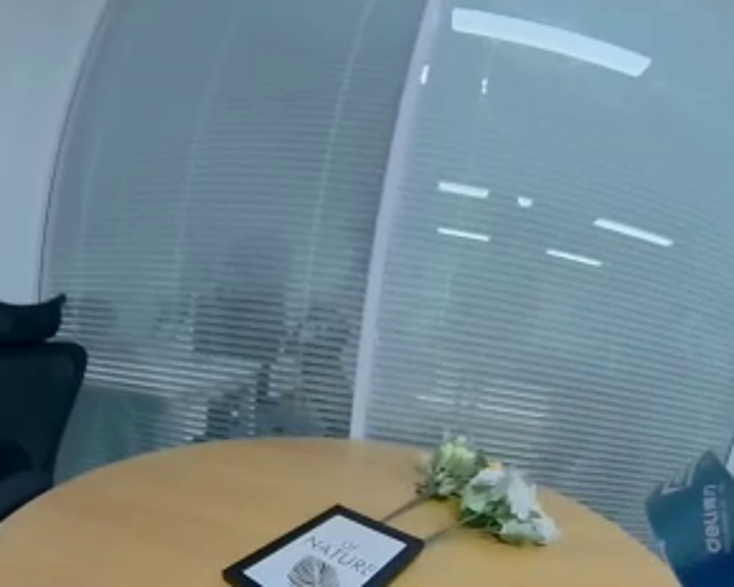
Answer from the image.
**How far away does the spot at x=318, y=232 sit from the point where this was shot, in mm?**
1001 mm.

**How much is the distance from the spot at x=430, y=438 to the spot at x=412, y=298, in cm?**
35.0 cm.

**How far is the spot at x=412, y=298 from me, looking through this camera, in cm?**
93.3 cm.

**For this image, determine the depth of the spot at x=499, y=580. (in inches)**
14.6 in.

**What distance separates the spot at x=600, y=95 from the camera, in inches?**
35.1 in.

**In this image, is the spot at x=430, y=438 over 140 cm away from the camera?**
Nope.

